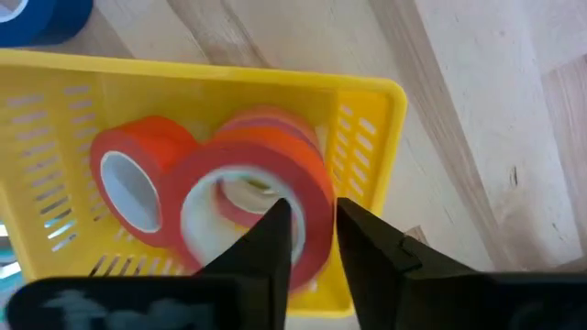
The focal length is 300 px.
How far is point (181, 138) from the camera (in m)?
0.148
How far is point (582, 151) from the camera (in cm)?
17.0
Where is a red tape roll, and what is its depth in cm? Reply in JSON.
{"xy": [135, 150], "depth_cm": 12.7}
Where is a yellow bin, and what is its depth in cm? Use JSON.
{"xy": [71, 95], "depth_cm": 13.6}
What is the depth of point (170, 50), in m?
0.148
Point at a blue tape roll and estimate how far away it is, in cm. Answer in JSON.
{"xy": [46, 21], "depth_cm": 11.7}
